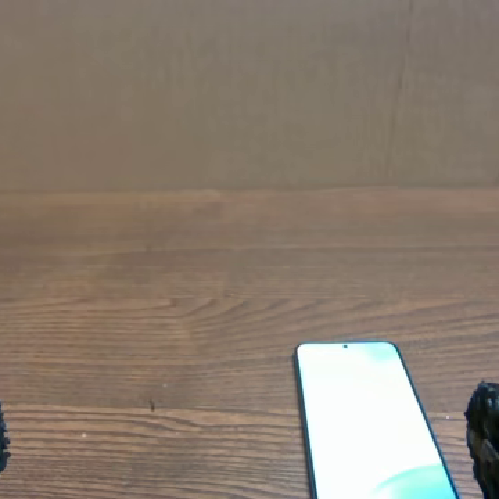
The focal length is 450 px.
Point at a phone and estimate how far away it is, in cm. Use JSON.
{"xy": [373, 449], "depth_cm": 26.2}
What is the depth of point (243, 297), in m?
0.409
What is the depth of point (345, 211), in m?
0.550
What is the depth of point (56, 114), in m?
0.600
